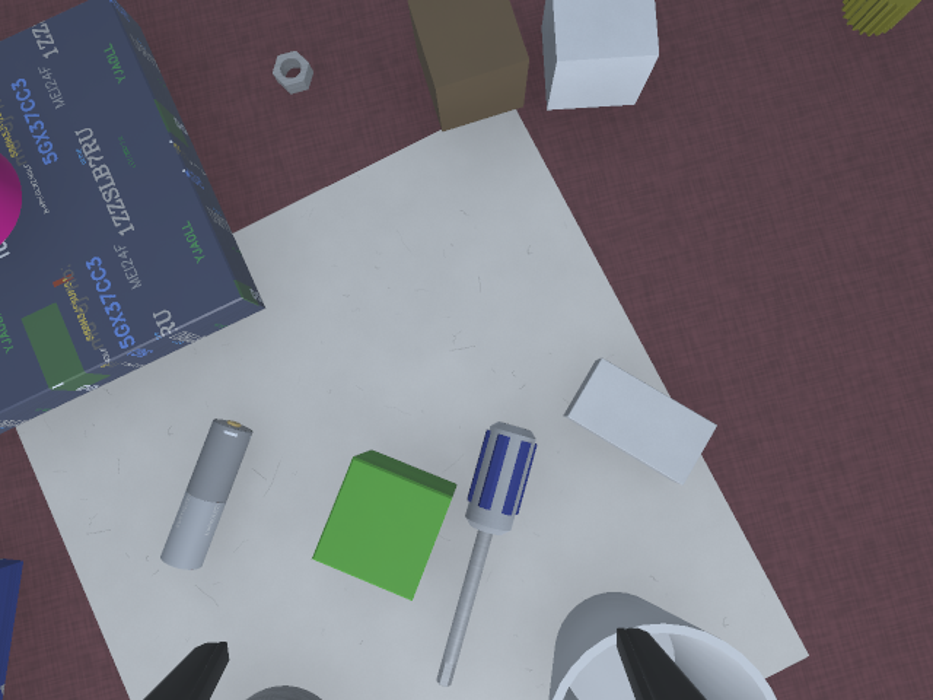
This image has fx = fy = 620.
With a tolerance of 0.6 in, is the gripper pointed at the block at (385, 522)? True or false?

False

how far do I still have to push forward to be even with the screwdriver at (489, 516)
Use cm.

12.4

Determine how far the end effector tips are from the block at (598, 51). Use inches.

9.3

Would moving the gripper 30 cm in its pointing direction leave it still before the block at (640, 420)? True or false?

False

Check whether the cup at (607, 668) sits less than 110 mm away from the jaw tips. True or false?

False

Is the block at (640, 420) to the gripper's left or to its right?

right

